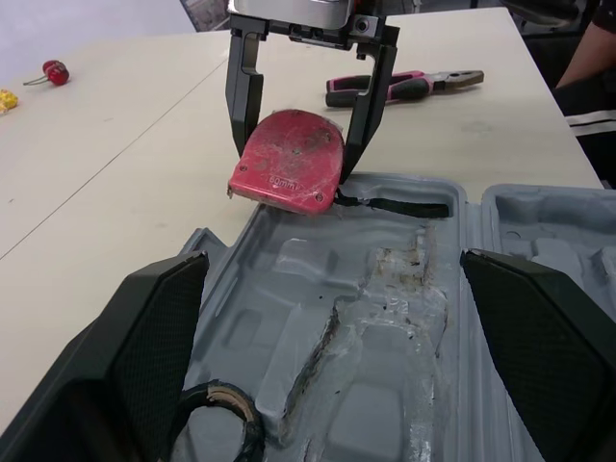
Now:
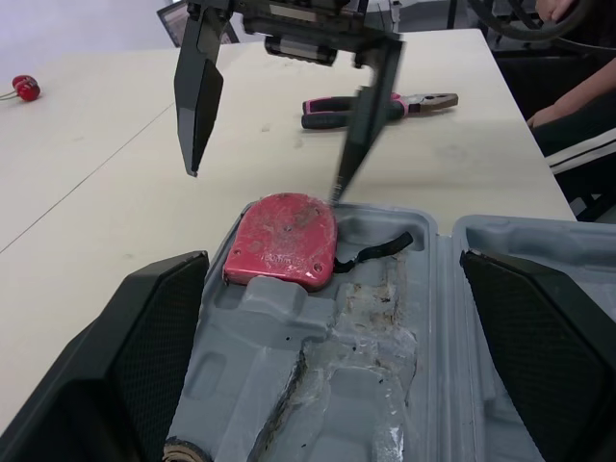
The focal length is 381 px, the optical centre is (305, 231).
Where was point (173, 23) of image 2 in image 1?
[194, 8]
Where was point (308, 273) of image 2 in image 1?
moved
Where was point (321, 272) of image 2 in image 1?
moved
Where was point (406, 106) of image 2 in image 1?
[431, 83]
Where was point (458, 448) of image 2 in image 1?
[489, 394]
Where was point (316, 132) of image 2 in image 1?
[340, 109]
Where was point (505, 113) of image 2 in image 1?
[533, 89]
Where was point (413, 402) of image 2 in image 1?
[444, 355]
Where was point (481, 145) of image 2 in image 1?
[508, 120]
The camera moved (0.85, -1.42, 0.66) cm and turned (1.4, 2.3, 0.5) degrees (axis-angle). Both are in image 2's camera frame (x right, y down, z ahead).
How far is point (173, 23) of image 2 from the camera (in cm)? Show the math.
Match in image 1: (194, 8)
Lens distortion: small
With the camera's turn undone = (194, 8) rotated by (-1.4, -2.3, -0.5) degrees = (177, 19)
Disparity in x = 177 − 173 = 4 px, too small to triangulate
Estimated depth ≈ 97.8 cm
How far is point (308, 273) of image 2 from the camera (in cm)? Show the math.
Match in image 1: it moved, so can't triangulate
Estimated depth ≈ 20.1 cm
